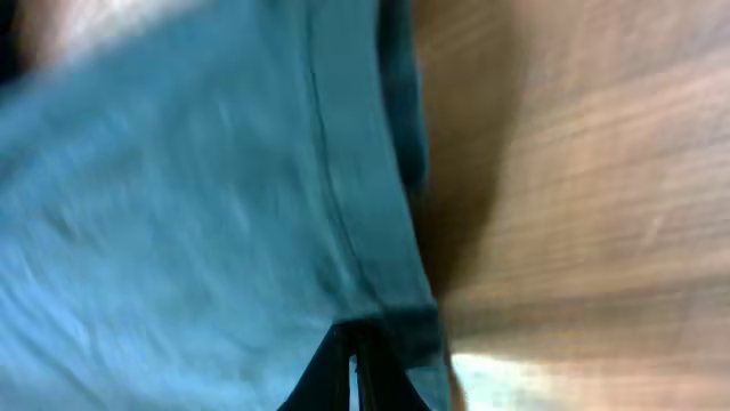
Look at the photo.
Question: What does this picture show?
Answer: A close-up of blue-green fabric with a stitched edge lying on a wooden-looking surface, with dark gripper tips at the bottom.

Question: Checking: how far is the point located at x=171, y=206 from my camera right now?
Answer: 111 mm

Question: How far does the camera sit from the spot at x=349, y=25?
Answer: 67 mm

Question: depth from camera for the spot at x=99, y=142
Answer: 114 mm

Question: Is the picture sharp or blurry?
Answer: Quite blurry

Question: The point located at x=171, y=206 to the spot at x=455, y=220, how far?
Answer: 84 mm

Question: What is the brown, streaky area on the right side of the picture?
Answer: It is a surface that looks like wood grain.

